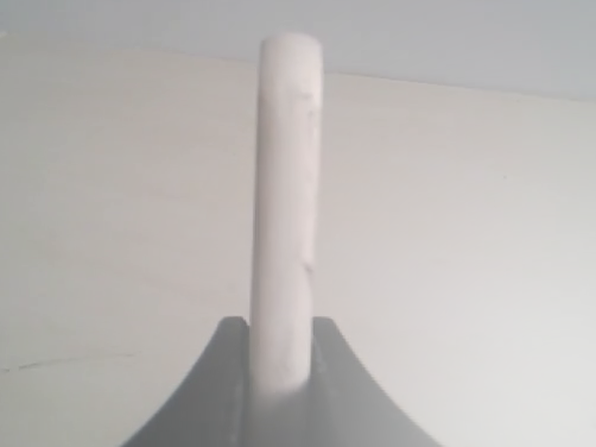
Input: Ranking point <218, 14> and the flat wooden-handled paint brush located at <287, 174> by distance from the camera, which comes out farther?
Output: Point <218, 14>
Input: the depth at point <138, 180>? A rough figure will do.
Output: Approximately 16 in
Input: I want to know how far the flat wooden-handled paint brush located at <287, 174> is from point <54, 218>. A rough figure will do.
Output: Approximately 13 in
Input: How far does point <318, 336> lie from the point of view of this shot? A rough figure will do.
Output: Approximately 4 in
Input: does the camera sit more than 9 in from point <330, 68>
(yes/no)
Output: Yes
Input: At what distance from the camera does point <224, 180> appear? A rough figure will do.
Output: Approximately 16 in
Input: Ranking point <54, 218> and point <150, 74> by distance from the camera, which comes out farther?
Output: Point <150, 74>
